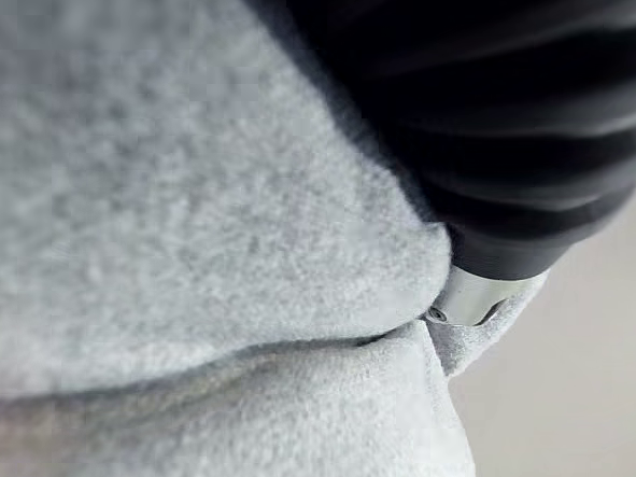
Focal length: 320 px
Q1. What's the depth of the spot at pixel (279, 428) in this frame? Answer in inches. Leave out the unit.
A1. 2.1

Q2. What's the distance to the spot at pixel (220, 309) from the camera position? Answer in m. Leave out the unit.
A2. 0.057

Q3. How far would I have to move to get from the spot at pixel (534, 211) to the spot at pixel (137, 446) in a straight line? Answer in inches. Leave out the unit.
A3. 3.1

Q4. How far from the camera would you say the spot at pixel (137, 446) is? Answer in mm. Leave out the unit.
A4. 45

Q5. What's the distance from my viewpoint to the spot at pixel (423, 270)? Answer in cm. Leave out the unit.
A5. 7.3

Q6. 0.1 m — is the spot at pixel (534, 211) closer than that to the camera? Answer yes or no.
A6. Yes.

